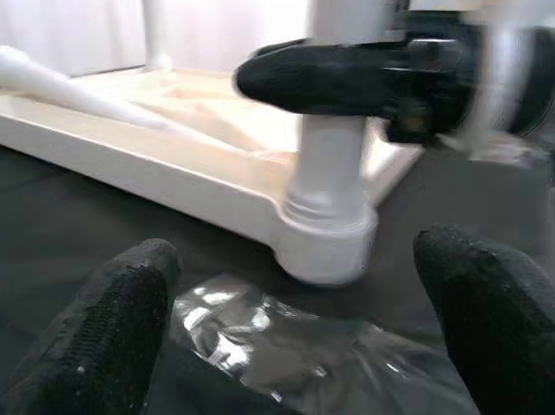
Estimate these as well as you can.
Seen from the camera, the spot at pixel <537, 50> lies at a depth of 15.4 centimetres.
Seen from the camera, the spot at pixel <345, 339> lies at a depth of 18.5 centimetres.
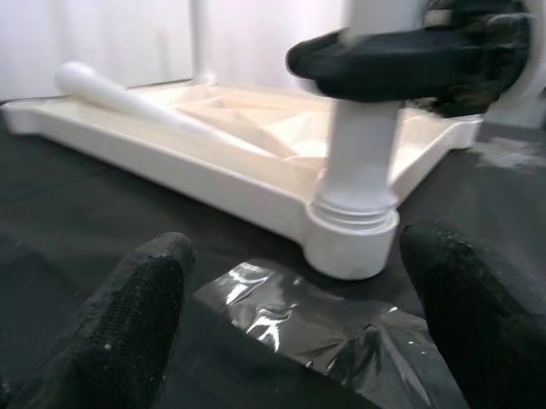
Seen from the camera, the spot at pixel <233, 173> lies at a depth of 25.8 centimetres.
Seen from the camera, the spot at pixel <130, 204> lies at a depth of 29.1 centimetres.
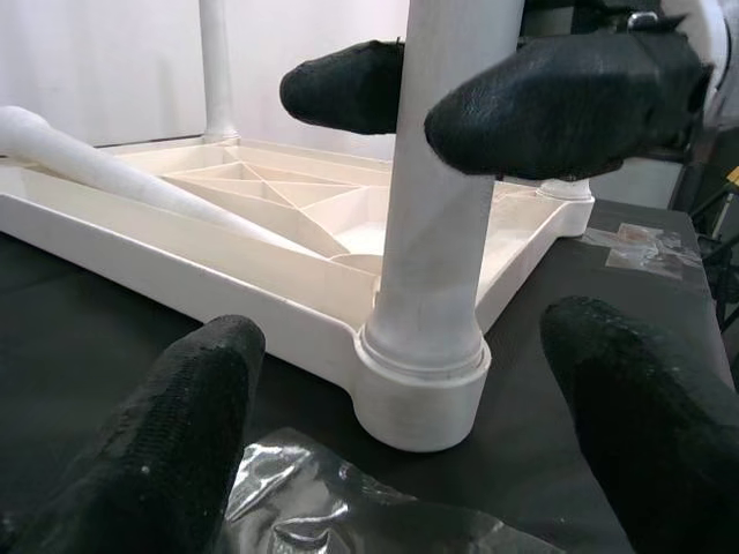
Seen from the camera, the spot at pixel <326, 343> lies at a depth of 20.5 centimetres.
Seen from the camera, the spot at pixel <83, 403> lies at a depth of 19.9 centimetres.
